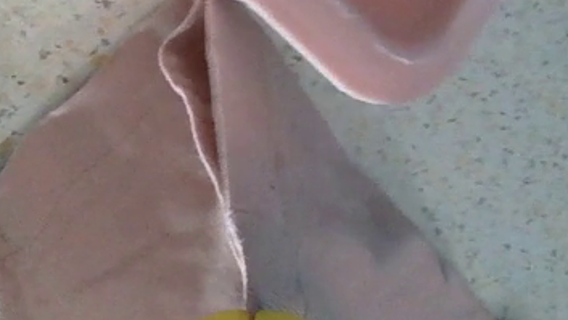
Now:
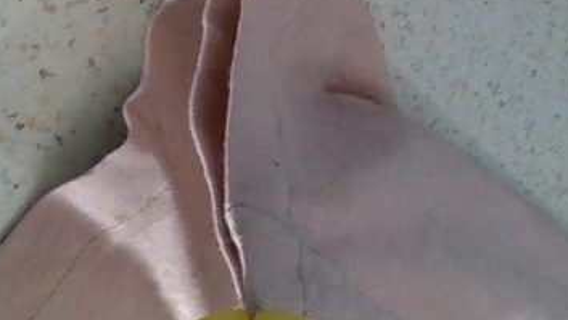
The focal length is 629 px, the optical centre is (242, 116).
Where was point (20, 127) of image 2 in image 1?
out of view
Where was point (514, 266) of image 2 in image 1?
out of view
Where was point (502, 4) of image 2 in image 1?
[447, 128]
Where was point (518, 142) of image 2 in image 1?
[456, 271]
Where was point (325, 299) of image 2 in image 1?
out of view
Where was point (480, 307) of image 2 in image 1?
out of view
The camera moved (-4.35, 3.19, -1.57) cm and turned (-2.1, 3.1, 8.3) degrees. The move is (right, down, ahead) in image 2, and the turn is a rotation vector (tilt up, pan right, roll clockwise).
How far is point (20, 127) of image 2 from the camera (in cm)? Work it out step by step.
Match in image 1: out of view, so can't triangulate
Estimated depth ≈ 15.3 cm
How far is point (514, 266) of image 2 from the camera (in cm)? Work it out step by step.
Match in image 1: out of view, so can't triangulate
Estimated depth ≈ 28.7 cm
